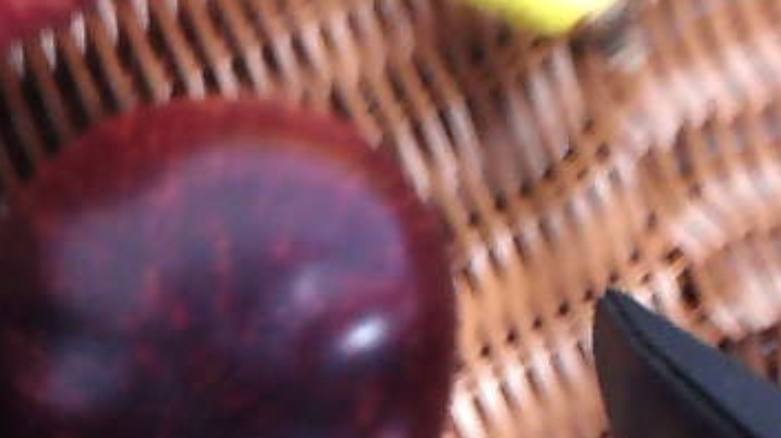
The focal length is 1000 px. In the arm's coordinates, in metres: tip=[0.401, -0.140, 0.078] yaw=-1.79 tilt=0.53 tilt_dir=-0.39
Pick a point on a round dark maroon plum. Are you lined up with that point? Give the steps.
Round dark maroon plum: at (220, 341)
Where the gripper would land: (301, 324)
Gap right in the picture ≈ -0.011 m
Gap up in the picture ≈ 0.001 m
Picture right, in the arm's axes = (cos(yaw), sin(yaw)) = (cos(-1.79), sin(-1.79)) = (-0.217, -0.976)
Picture up, in the arm's axes = (-sin(yaw), cos(yaw)) = (0.976, -0.217)
Move = gap right × picture right + gap up × picture up = -0.011 × (-0.217, -0.976) + 0.001 × (0.976, -0.217) = (0.003, 0.011) m
Target = tip + move = (0.401, -0.140) + (0.003, 0.011) = (0.404, -0.129) m
Distance to move = √(0.003² + 0.011²) = 0.011 m
Lined up (within 0.02 m)? 0.011 < 0.02, so yes
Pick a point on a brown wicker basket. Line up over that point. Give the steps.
Brown wicker basket: at (771, 171)
Where the gripper would land: (301, 324)
Gap right in the picture ≈ 0.073 m
Gap up in the picture ≈ 0.020 m
Picture right, in the arm's axes = (cos(yaw), sin(yaw)) = (cos(-1.79), sin(-1.79)) = (-0.217, -0.976)
Picture up, in the arm's axes = (-sin(yaw), cos(yaw)) = (0.976, -0.217)
Move = gap right × picture right + gap up × picture up = 0.073 × (-0.217, -0.976) + 0.020 × (0.976, -0.217) = (0.004, -0.076) m
Target = tip + move = (0.401, -0.140) + (0.004, -0.076) = (0.405, -0.216) m
Distance to move = √(0.004² + (-0.076)²) = 0.076 m
Lined up to begin with (within 0.02 m)? 0.076 ≥ 0.02, so no
